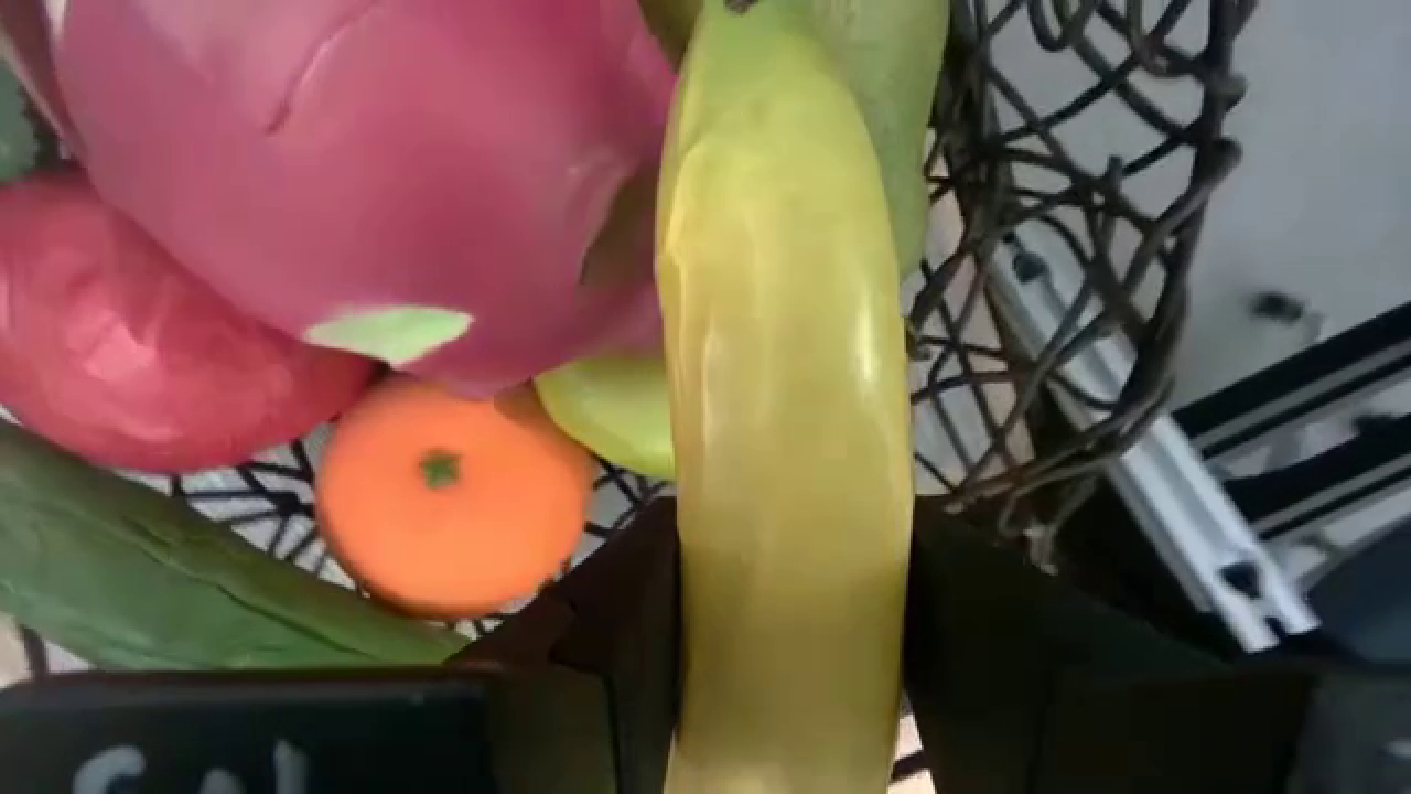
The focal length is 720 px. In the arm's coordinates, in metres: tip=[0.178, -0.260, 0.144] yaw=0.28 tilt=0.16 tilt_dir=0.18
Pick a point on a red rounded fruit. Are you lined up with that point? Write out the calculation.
Red rounded fruit: at (153, 351)
Where the gripper would land: (777, 528)
Offset right in the image ≈ -0.121 m
Offset up in the image ≈ 0.015 m
Image right, in the arm's axes = (cos(yaw), sin(yaw)) = (cos(0.28), sin(0.28)) = (0.961, 0.276)
Image up, in the arm's axes = (-sin(yaw), cos(yaw)) = (-0.276, 0.961)
Move = offset right × image right + offset up × image up = -0.121 × (0.961, 0.276) + 0.015 × (-0.276, 0.961) = (-0.120, -0.019) m
Goal = tip + move = (0.178, -0.260) + (-0.120, -0.019) = (0.058, -0.279) m
Length of the move = √((-0.120)² + (-0.019)²) = 0.121 m
Lined up (within 0.02 m)? 0.121 ≥ 0.02, so no
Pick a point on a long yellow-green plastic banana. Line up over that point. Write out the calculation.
Long yellow-green plastic banana: at (788, 420)
Where the gripper would land: (777, 528)
Offset right in the image ≈ -0.004 m
Offset up in the image ≈ 0.026 m
Image right, in the arm's axes = (cos(yaw), sin(yaw)) = (cos(0.28), sin(0.28)) = (0.961, 0.276)
Image up, in the arm's axes = (-sin(yaw), cos(yaw)) = (-0.276, 0.961)
Move = offset right × image right + offset up × image up = -0.004 × (0.961, 0.276) + 0.026 × (-0.276, 0.961) = (-0.011, 0.024) m
Goal = tip + move = (0.178, -0.260) + (-0.011, 0.024) = (0.167, -0.236) m
Length of the move = √((-0.011)² + 0.024²) = 0.026 m
Lined up to begin with (within 0.02 m)? 0.026 ≥ 0.02, so no
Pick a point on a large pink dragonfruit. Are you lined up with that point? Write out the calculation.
Large pink dragonfruit: at (378, 164)
Where the gripper would land: (777, 528)
Offset right in the image ≈ -0.055 m
Offset up in the image ≈ 0.053 m
Image right, in the arm's axes = (cos(yaw), sin(yaw)) = (cos(0.28), sin(0.28)) = (0.961, 0.276)
Image up, in the arm's axes = (-sin(yaw), cos(yaw)) = (-0.276, 0.961)
Move = offset right × image right + offset up × image up = -0.055 × (0.961, 0.276) + 0.053 × (-0.276, 0.961) = (-0.067, 0.036) m
Goal = tip + move = (0.178, -0.260) + (-0.067, 0.036) = (0.111, -0.224) m
Length of the move = √((-0.067)² + 0.036²) = 0.076 m
Lined up (within 0.02 m)? 0.076 ≥ 0.02, so no
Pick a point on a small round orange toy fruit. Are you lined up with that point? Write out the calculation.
Small round orange toy fruit: at (448, 495)
Where the gripper would land: (777, 528)
Offset right in the image ≈ -0.067 m
Offset up in the image ≈ -0.032 m, after correcting for the viewing angle (in raw pixels, the point is above the landing spot)
Image right, in the arm's axes = (cos(yaw), sin(yaw)) = (cos(0.28), sin(0.28)) = (0.961, 0.276)
Image up, in the arm's axes = (-sin(yaw), cos(yaw)) = (-0.276, 0.961)
Move = offset right × image right + offset up × image up = -0.067 × (0.961, 0.276) + (-0.032) × (-0.276, 0.961) = (-0.056, -0.049) m
Goal = tip + move = (0.178, -0.260) + (-0.056, -0.049) = (0.122, -0.309) m
Length of the move = √((-0.056)² + (-0.049)²) = 0.074 m
Lined up (within 0.02 m)? 0.074 ≥ 0.02, so no
